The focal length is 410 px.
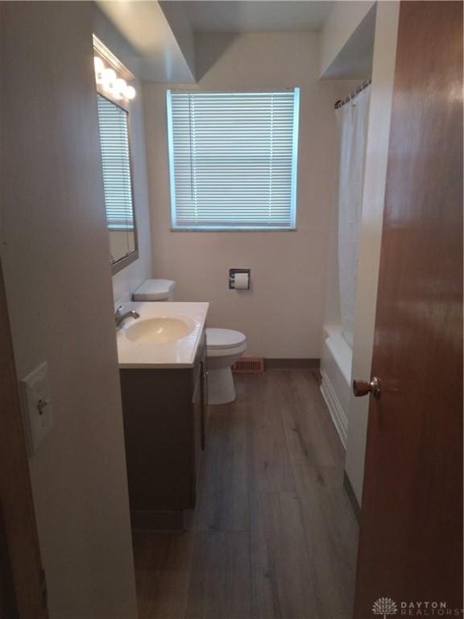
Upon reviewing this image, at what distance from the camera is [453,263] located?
70 centimetres

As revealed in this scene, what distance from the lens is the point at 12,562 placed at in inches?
19.5

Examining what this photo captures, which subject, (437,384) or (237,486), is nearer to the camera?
(437,384)

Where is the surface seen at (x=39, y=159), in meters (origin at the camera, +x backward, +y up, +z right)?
(-0.64, 0.23, -0.30)

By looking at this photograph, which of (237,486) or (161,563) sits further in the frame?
(237,486)

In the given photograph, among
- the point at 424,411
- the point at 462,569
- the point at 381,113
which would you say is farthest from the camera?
the point at 381,113

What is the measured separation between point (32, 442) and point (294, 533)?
1622 millimetres

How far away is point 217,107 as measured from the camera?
3166 millimetres

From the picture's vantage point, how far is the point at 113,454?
40.8 inches

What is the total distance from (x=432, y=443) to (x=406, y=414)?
0.13 m

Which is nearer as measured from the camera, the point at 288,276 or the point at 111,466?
the point at 111,466

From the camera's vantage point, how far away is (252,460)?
2.38 meters

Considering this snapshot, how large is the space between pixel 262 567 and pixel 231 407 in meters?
1.34

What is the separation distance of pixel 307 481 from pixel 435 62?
201cm

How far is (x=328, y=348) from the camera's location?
3.08 meters

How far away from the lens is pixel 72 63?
2.53 ft

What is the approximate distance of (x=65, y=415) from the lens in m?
0.74

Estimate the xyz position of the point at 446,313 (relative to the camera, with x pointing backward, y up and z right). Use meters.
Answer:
(-0.72, -0.01, 0.38)

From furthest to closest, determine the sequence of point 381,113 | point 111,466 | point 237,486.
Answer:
point 237,486, point 381,113, point 111,466

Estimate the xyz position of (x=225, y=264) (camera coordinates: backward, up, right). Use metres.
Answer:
(-3.43, 0.38, -0.06)

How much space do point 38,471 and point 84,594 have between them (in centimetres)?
38

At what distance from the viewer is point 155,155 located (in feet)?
10.5

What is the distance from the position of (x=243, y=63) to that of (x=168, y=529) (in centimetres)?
311
